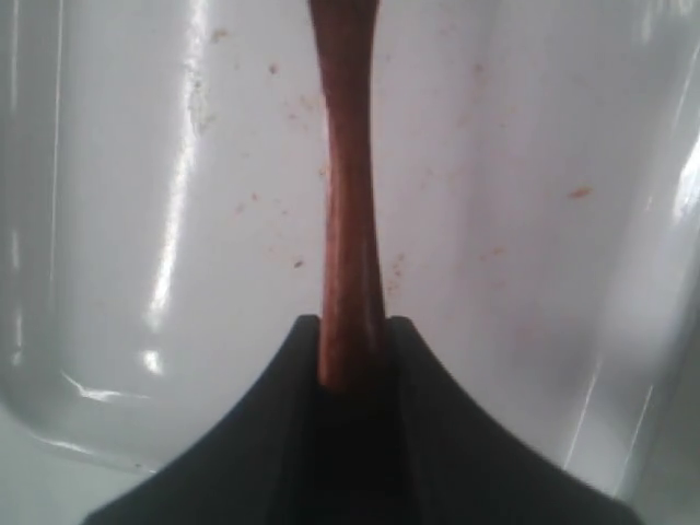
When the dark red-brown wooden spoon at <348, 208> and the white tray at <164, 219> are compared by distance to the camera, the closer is the dark red-brown wooden spoon.
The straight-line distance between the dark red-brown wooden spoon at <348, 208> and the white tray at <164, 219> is 0.088 metres.
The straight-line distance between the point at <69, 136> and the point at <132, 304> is 0.055 metres.
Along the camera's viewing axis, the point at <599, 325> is 0.148 metres out.
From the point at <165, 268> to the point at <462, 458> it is 0.123 metres.
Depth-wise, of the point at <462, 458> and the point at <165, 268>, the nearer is the point at <462, 458>.
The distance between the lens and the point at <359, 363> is 0.097 metres.
